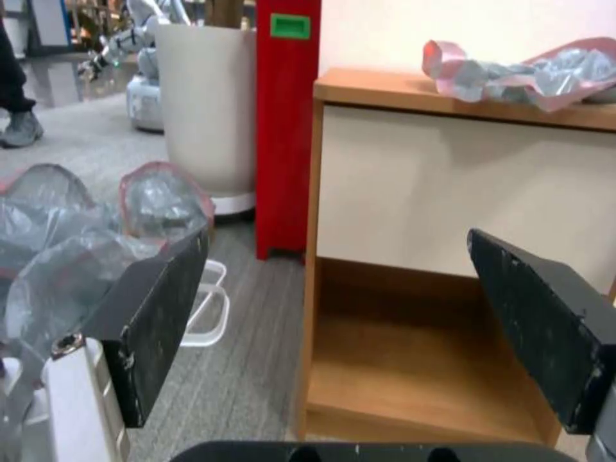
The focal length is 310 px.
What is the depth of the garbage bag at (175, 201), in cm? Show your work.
True size: about 26.1 cm
Edge pixels: (120, 201), (211, 201)
Size in pixels = 211 - 120 = 91 px
Depth = focal length * true size / size in pixels = 310 * 26.1 / 91 = 88.9 cm
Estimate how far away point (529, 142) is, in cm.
33.5
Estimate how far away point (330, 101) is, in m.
0.353
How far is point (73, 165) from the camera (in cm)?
148.7
